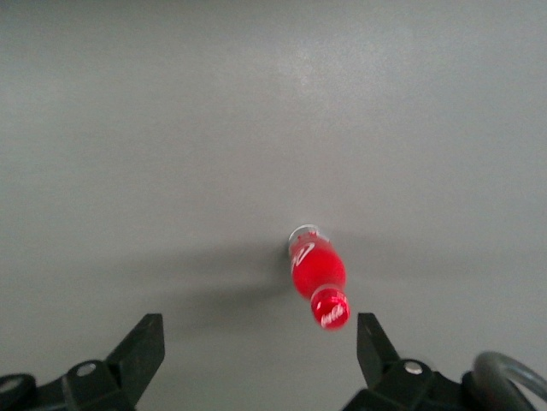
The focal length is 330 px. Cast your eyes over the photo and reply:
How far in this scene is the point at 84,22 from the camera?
37.1 cm

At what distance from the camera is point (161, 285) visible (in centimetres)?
41.4

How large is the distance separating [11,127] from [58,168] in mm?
69

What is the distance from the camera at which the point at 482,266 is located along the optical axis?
1.395 feet

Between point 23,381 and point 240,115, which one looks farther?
point 240,115

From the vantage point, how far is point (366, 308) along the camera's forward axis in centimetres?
42.8

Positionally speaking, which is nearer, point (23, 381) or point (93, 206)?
point (23, 381)

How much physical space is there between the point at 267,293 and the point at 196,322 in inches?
3.95

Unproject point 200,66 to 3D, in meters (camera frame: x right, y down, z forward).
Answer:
(-0.089, -0.162, 0.381)

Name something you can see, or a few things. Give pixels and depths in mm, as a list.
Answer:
- bottle (318, 273): 276 mm

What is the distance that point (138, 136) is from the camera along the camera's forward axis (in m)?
0.389

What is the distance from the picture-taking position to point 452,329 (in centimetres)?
43.7

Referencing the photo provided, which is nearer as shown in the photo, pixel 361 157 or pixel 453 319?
pixel 361 157

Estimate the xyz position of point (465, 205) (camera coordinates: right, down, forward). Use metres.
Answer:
(0.237, -0.001, 0.412)

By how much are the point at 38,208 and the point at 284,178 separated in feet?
0.986

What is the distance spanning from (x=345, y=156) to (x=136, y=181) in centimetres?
25.5

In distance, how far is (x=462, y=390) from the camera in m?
0.091

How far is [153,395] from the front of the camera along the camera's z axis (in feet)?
1.427
